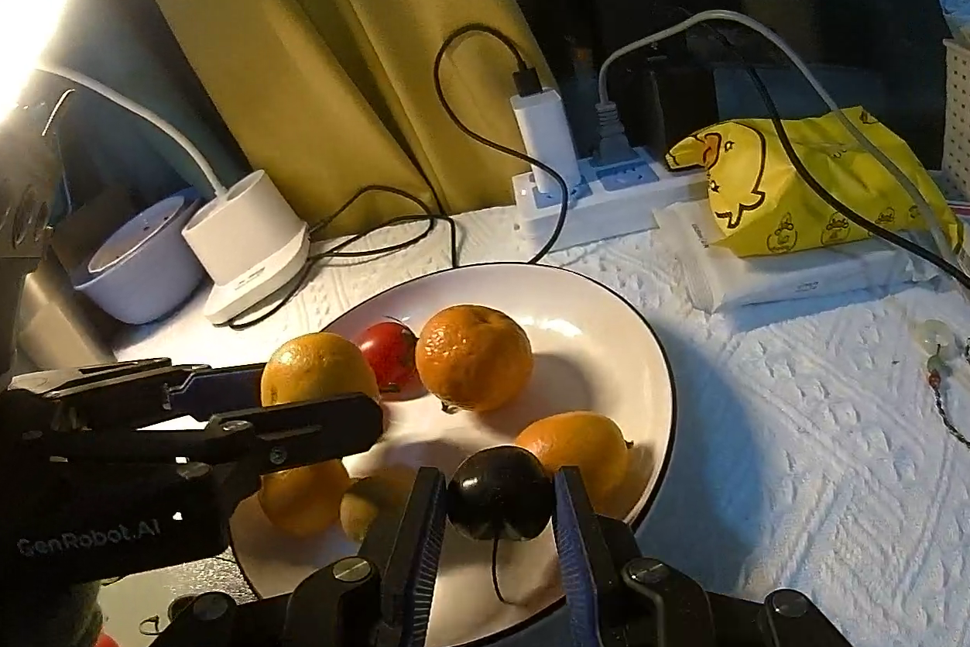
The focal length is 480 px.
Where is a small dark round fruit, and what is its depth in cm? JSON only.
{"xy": [502, 493], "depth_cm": 11.1}
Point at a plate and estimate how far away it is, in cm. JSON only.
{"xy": [626, 329], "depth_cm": 17.6}
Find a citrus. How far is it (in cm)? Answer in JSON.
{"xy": [313, 369], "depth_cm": 14.7}
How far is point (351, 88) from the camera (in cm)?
27.6
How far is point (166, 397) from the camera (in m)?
0.14
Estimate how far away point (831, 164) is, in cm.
15.7
